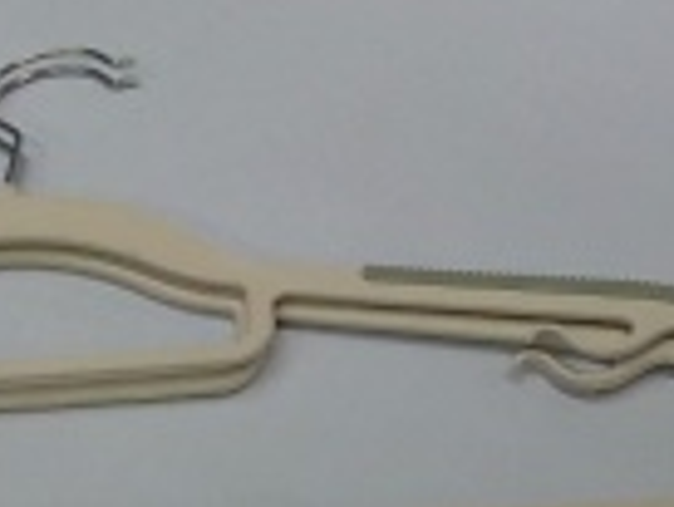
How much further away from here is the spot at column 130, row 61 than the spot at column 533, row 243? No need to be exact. Approx. 8cm.
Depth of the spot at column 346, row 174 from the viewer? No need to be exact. Approx. 31cm.
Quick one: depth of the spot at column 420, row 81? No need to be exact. Approx. 35cm.
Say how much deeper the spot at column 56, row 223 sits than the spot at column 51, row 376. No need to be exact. Approx. 4cm.
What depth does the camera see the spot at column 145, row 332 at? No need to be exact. Approx. 27cm.
